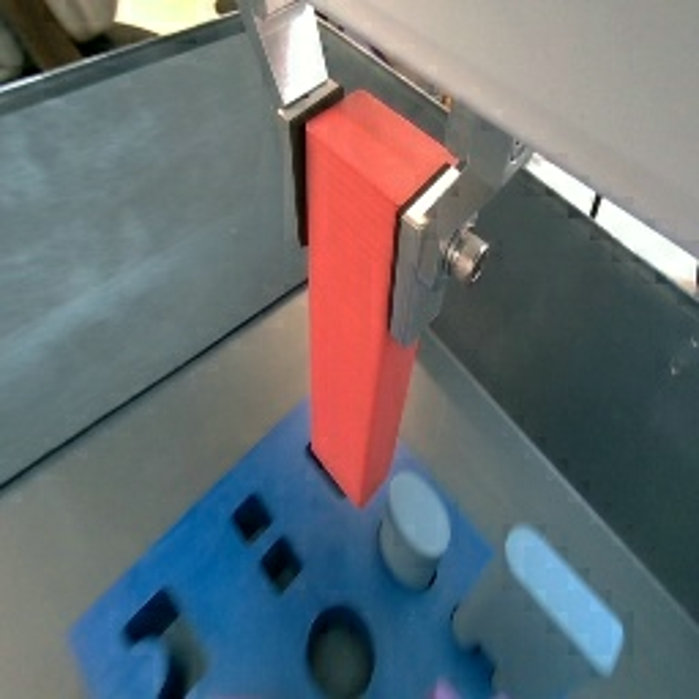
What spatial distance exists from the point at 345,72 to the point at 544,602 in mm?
424

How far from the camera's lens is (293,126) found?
0.411ft

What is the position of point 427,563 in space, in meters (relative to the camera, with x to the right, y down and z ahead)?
(0.051, 0.095, 0.251)

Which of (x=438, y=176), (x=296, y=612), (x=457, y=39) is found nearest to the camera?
(x=457, y=39)

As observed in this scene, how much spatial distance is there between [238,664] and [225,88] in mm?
391

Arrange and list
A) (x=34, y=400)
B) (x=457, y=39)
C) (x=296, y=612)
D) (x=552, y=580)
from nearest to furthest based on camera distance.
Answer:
(x=457, y=39), (x=552, y=580), (x=296, y=612), (x=34, y=400)

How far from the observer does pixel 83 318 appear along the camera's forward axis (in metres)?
0.372

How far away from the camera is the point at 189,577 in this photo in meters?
0.277

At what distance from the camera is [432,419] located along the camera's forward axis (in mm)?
402

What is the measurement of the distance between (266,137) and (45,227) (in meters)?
0.217

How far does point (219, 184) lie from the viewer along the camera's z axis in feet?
1.411

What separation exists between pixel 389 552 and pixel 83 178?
349 mm

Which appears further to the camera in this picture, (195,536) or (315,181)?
(195,536)

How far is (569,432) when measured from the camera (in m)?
0.366

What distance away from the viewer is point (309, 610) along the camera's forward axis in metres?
0.271

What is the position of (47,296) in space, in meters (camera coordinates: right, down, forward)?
(-0.251, -0.034, 0.360)

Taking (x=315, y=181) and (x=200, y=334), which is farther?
(x=200, y=334)

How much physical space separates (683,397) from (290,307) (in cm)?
34.3

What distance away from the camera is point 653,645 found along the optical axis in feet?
1.041

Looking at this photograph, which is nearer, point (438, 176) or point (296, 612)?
point (438, 176)

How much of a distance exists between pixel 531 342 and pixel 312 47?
31.1cm

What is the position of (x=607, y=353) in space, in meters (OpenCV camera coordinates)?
(0.208, 0.003, 0.330)

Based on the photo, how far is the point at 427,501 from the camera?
25.7 centimetres
